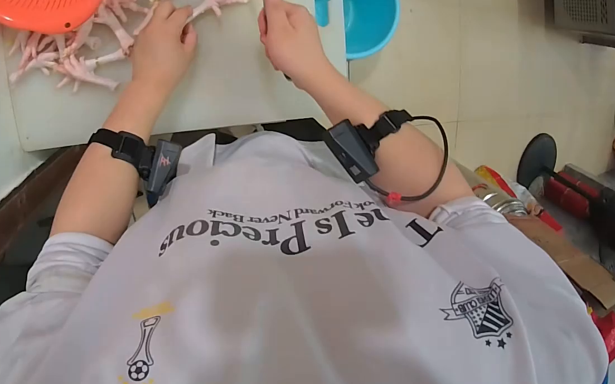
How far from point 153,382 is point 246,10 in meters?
0.504

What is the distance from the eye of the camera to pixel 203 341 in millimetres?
180

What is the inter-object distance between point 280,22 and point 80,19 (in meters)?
0.278

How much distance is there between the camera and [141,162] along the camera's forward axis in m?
0.387

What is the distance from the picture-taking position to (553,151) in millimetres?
2079

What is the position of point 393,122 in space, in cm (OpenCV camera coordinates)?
(10.4, -8.1, 39.7)

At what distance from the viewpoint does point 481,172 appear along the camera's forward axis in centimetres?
184.6

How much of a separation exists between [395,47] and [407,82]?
18.0cm

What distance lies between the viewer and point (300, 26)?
381 mm

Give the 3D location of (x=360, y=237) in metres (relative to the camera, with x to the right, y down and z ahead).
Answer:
(0.043, 0.037, 0.272)

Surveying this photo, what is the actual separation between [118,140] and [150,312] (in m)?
0.244

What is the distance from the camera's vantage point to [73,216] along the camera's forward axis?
12.34 inches

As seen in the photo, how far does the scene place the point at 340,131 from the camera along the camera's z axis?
37.4cm

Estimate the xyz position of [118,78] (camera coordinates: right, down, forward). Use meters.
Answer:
(-0.293, -0.172, 0.453)

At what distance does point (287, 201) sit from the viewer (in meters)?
0.329

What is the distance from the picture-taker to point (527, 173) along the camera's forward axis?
203.6 cm

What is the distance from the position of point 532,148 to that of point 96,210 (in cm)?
252.6
